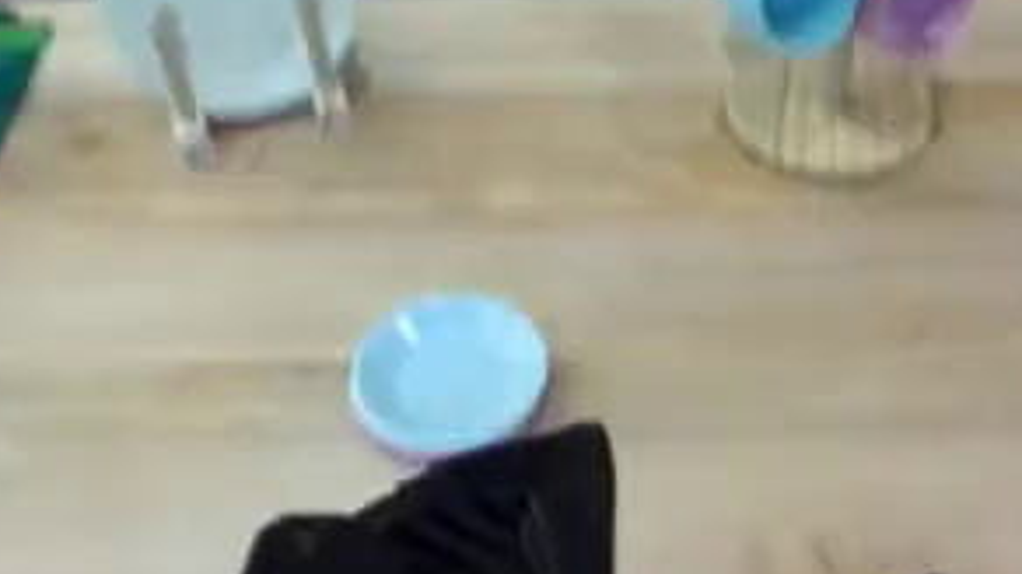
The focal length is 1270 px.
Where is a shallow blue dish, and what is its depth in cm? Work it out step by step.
Position in the image: (449, 358)
Opposite edges: (351, 378), (547, 378)
Apparent size = 547 − 351 = 196 px
True size ≈ 7.9 cm
Distance = focal length × true size ÷ apparent size = 1270 × 7.9 ÷ 196 = 51.2 cm
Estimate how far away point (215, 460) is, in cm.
50.6
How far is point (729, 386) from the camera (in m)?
0.526
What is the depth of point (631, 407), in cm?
52.0
